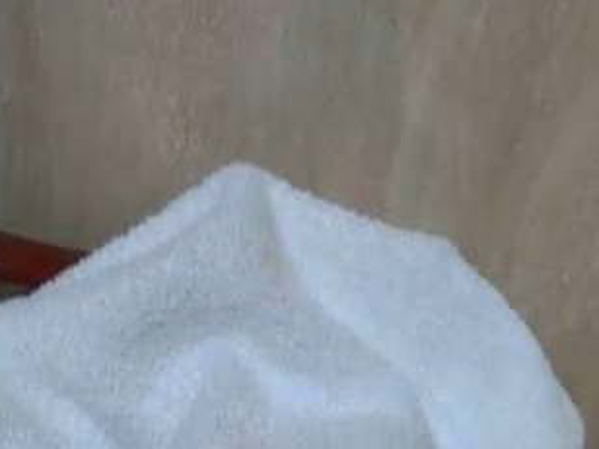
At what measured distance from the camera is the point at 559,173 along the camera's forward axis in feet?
0.849

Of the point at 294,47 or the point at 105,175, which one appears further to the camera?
the point at 105,175

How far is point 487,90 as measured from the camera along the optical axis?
0.243 m

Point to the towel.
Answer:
[30,374]

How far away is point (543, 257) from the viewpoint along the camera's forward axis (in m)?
0.279

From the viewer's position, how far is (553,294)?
28.9cm

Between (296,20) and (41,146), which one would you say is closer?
(296,20)

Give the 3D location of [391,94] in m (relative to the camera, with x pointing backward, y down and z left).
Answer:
(-0.248, -0.038, -0.036)

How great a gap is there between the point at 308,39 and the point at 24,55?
0.381ft

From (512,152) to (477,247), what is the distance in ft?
0.123

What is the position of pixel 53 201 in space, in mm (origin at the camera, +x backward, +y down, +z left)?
(-289, -8, 115)

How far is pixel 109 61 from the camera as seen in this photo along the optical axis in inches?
9.94

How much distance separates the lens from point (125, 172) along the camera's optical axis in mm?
278

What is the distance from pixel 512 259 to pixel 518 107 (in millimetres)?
57

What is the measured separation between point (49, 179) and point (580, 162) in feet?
0.749

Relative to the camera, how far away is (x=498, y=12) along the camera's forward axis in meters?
0.228

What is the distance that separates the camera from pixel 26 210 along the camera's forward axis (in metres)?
0.292
